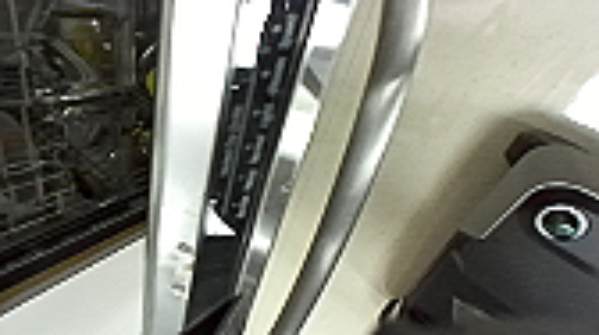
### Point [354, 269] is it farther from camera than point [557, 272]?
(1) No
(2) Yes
(2)

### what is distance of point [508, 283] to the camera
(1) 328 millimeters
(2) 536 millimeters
(2)

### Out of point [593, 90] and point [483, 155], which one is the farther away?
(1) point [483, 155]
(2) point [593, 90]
(1)

